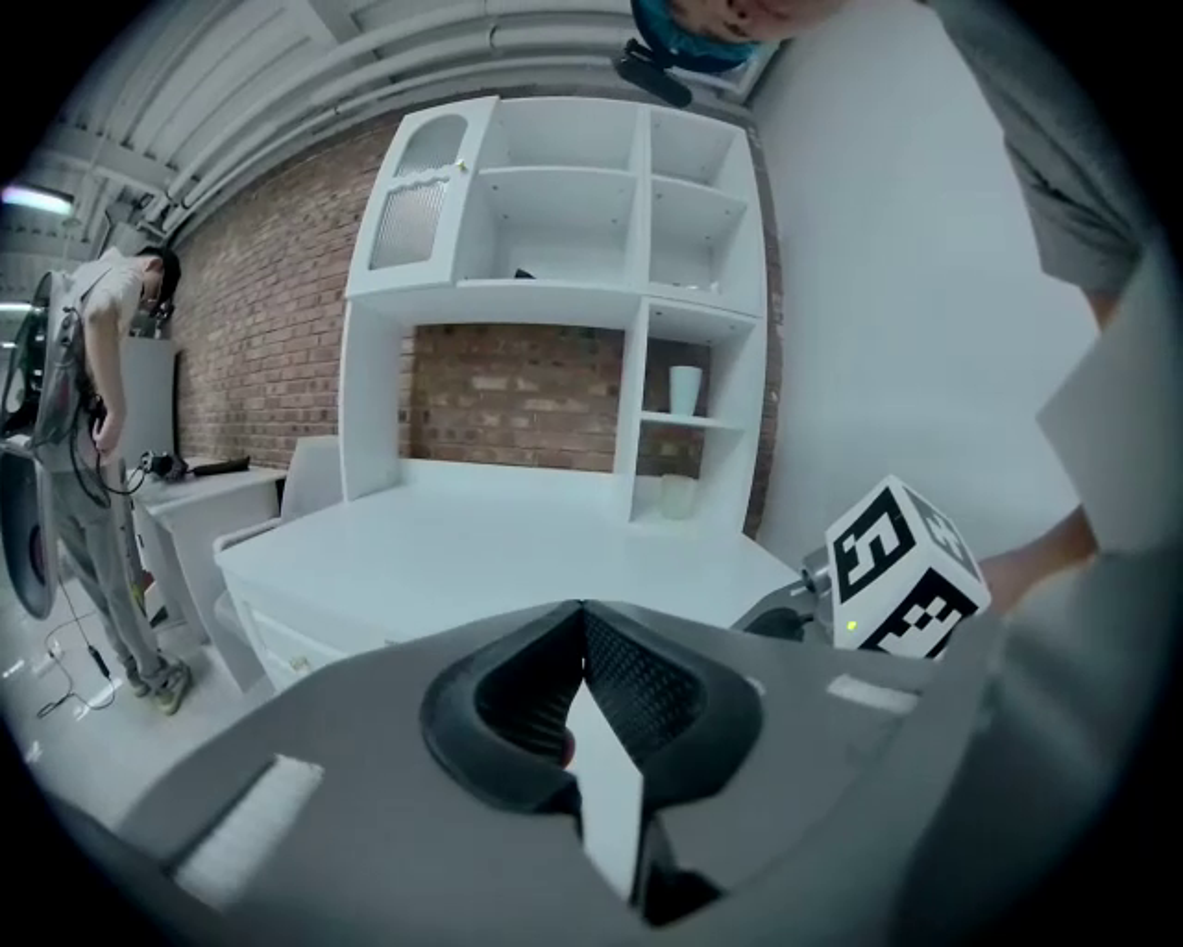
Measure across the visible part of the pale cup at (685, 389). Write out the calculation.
True size ≈ 11.9 cm
Edges: (685, 367), (685, 415)
Size in pixels = 415 - 367 = 48 px
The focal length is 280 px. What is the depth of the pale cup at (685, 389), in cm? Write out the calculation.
Distance from the camera = focal length · true size / size in pixels = 280 · 11.9 / 48 = 69.4 cm
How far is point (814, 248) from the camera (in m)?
0.65
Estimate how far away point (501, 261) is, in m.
0.73
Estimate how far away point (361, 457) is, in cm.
63.8
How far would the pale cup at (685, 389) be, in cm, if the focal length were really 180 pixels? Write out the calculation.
Distance from the camera = focal length · true size / size in pixels = 180 · 11.9 / 48 = 44.6 cm
